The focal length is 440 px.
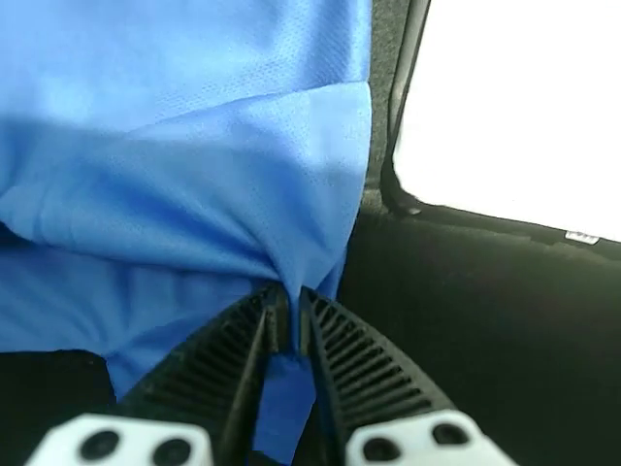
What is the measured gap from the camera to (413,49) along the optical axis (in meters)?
0.19

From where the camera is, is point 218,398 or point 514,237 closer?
point 218,398

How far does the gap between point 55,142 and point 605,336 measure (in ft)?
0.94

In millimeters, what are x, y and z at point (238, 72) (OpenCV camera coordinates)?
(-24, -55, 156)

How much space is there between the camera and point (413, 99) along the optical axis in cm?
19.7

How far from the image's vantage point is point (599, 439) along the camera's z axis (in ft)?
0.88

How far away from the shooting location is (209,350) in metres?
0.10

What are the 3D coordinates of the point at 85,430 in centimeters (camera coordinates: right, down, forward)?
(-3.7, 3.4, 7.3)

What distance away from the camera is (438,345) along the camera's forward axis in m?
0.25

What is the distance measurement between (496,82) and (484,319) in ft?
0.41

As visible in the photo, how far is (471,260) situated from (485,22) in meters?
0.11

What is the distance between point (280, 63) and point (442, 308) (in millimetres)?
156

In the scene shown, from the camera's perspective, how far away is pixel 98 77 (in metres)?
0.16

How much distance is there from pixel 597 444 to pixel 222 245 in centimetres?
27.3

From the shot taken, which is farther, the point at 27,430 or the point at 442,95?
the point at 27,430

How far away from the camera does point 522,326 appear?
24.4 centimetres

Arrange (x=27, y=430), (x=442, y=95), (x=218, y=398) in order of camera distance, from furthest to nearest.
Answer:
(x=27, y=430)
(x=442, y=95)
(x=218, y=398)

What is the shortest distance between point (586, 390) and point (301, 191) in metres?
0.23

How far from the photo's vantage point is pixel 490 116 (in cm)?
19.9

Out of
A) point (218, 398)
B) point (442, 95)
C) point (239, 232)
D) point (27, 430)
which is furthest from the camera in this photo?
point (27, 430)

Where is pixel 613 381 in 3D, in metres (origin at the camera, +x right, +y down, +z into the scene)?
(0.179, 0.090, 0.255)

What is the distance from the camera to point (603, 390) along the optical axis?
0.26 meters

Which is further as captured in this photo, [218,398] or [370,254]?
[370,254]
